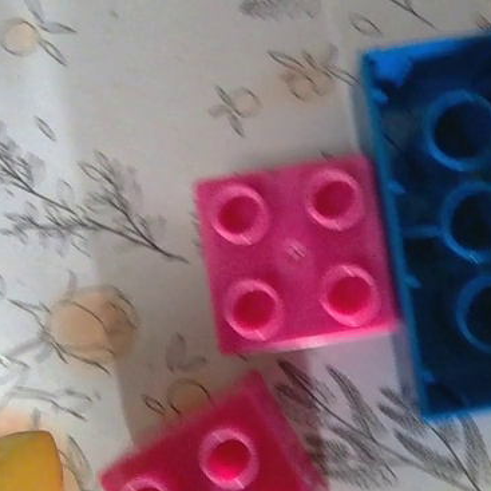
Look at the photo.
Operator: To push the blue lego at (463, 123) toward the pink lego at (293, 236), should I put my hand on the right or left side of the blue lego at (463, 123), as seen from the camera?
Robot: right
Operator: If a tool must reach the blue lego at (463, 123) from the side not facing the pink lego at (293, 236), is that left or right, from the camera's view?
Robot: right
